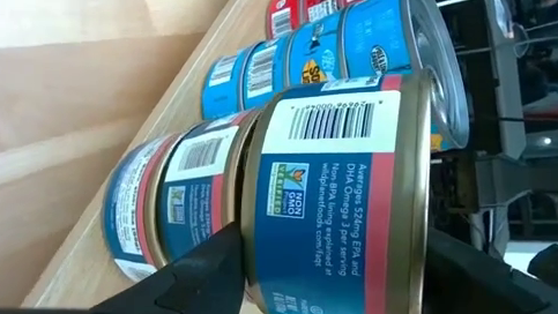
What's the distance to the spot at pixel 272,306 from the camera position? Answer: 0.100 m.
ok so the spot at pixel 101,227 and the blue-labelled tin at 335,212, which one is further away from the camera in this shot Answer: The spot at pixel 101,227.
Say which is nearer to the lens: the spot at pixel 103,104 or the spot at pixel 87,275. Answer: The spot at pixel 87,275.
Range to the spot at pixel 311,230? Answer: 0.089 m.
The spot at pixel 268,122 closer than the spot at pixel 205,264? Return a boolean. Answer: False
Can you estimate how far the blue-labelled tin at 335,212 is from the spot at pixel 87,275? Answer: 0.135 m.
